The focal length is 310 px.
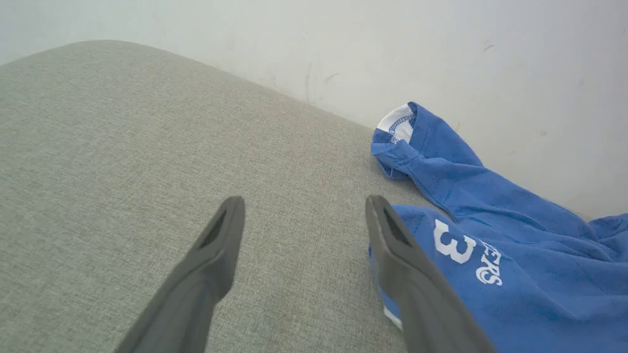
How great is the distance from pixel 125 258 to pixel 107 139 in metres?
0.111

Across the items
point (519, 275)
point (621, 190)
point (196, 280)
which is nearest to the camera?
point (196, 280)

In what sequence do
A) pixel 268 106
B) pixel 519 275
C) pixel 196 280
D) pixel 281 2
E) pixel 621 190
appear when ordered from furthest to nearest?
pixel 621 190 → pixel 281 2 → pixel 268 106 → pixel 519 275 → pixel 196 280

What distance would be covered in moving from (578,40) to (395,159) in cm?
35.2

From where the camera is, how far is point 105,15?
53.3 cm

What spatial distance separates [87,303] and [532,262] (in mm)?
281

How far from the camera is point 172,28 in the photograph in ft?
1.714

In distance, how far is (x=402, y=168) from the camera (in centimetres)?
28.3

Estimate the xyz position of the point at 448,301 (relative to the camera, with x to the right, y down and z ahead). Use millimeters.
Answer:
(28, 26, 65)

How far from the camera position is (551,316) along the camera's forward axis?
0.183 meters

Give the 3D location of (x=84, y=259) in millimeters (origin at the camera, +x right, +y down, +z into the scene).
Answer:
(-123, 45, 168)

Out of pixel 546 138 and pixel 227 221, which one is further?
pixel 546 138

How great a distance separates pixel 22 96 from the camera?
25.6 cm

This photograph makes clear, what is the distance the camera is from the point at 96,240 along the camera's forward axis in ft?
0.580

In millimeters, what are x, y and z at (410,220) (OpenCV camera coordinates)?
(56, 26, 182)

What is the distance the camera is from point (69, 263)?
0.165 m

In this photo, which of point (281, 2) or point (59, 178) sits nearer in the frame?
point (59, 178)

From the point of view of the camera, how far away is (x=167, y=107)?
291 millimetres

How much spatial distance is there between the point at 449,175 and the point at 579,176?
15.96 inches

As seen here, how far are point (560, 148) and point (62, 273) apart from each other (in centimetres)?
63.9

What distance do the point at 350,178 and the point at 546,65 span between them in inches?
14.56

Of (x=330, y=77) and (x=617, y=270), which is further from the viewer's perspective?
(x=330, y=77)

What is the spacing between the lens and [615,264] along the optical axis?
23.2 cm
